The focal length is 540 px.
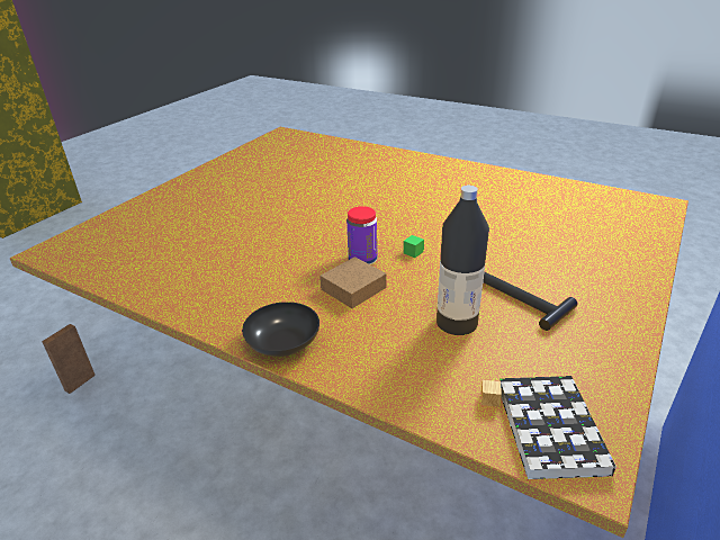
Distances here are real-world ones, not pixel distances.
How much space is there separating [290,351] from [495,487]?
116.3 cm

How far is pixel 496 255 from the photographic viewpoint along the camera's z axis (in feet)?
4.48

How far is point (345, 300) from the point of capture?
1.20 metres

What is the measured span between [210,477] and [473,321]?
1271mm

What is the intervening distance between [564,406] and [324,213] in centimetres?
90.4

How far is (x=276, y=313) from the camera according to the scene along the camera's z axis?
1.16m

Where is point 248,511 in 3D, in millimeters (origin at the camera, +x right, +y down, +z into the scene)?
(-373, 804, 1792)

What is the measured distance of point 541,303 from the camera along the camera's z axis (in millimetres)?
1159

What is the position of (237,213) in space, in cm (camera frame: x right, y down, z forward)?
(-36.4, -16.9, 160.3)

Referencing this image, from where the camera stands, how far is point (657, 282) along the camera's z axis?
125.0cm

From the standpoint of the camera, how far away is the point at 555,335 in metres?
1.10

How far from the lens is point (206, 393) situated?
224.4cm

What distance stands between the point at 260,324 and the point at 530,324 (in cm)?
57.1

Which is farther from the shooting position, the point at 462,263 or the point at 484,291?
the point at 484,291

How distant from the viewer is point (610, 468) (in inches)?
32.35

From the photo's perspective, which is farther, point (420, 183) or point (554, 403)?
point (420, 183)

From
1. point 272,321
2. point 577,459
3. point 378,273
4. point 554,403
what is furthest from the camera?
point 378,273
